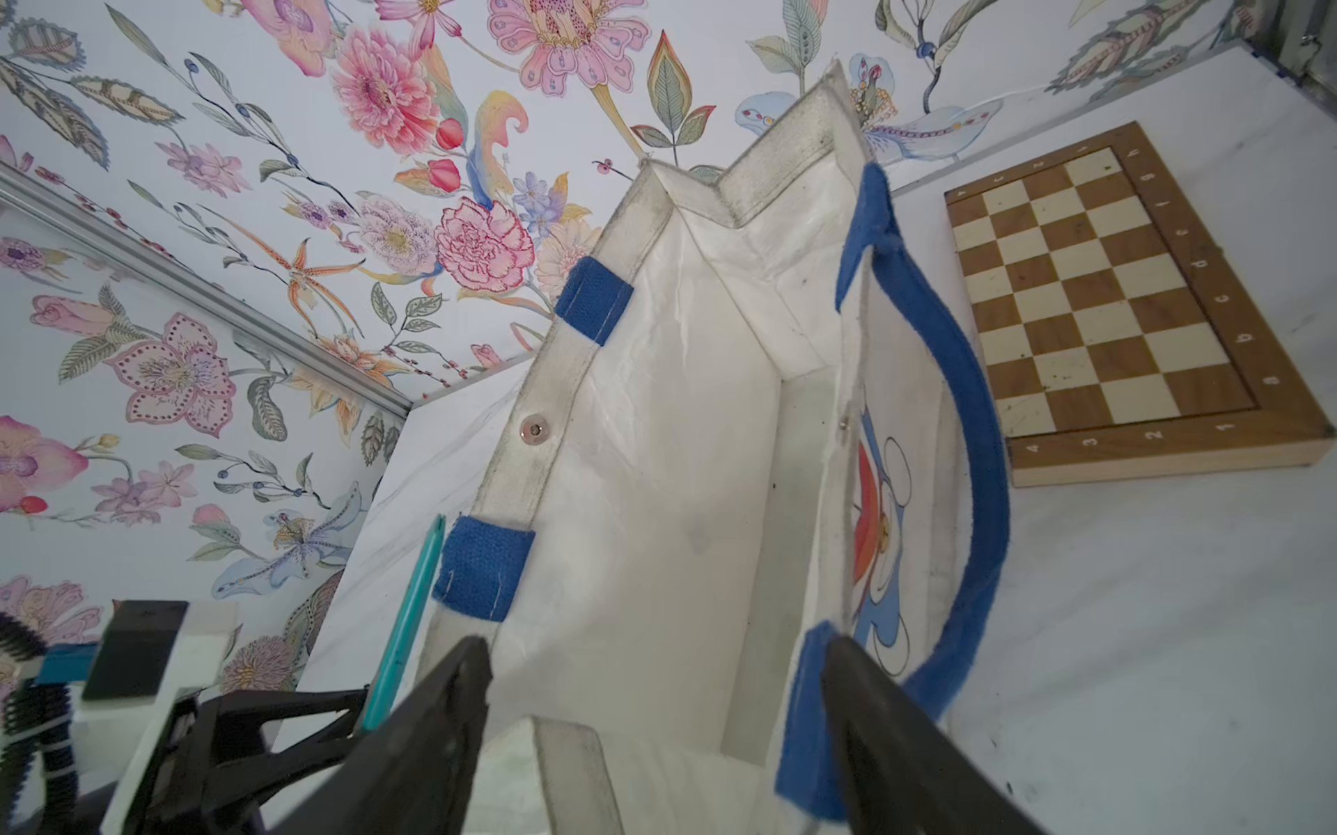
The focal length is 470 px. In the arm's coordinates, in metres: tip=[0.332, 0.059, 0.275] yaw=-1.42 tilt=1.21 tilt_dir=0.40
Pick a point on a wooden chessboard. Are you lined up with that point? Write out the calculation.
Wooden chessboard: at (1129, 303)
Where the gripper would land, going straight down: (908, 753)
Gap right in the picture ≈ 0.194 m
Gap up in the picture ≈ 0.200 m
Picture right, in the arm's axes = (cos(yaw), sin(yaw)) = (cos(-1.42), sin(-1.42)) = (0.150, -0.989)
Picture up, in the arm's axes = (-sin(yaw), cos(yaw)) = (0.989, 0.150)
Move = gap right * picture right + gap up * picture up = 0.194 * (0.150, -0.989) + 0.200 * (0.989, 0.150) = (0.227, -0.162) m
New position = tip + move = (0.332, 0.059) + (0.227, -0.162) = (0.559, -0.103) m
Distance to move = sqrt(0.227^2 + (-0.162)^2) = 0.279 m
Lined up (within 0.02 m)? 0.279 >= 0.02, so no
